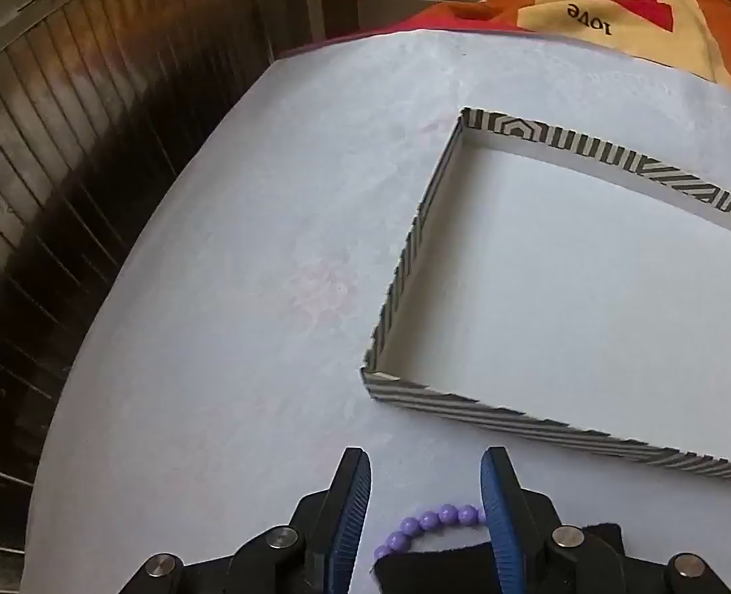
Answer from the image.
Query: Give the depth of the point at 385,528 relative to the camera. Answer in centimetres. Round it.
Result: 17
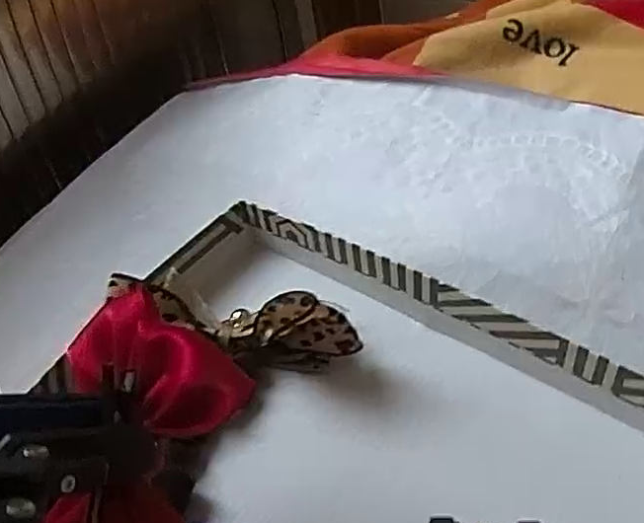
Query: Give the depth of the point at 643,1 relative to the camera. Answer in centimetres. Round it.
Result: 36
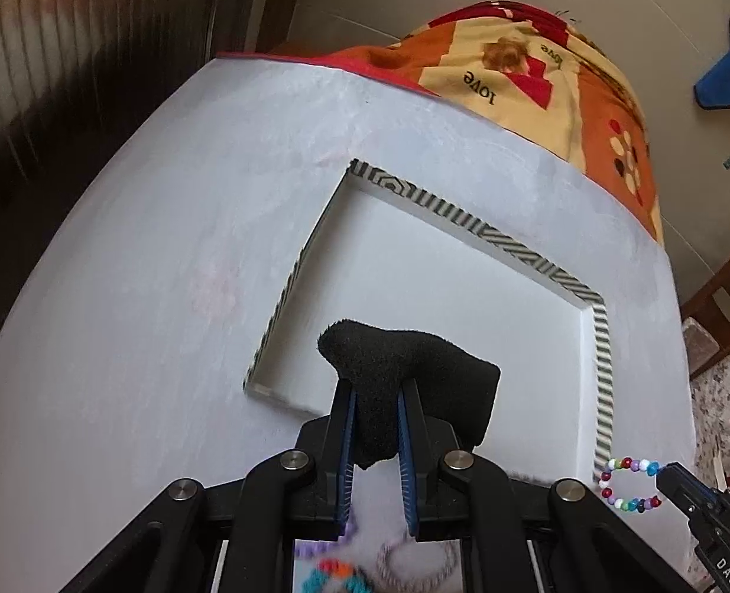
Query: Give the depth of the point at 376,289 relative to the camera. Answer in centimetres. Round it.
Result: 30
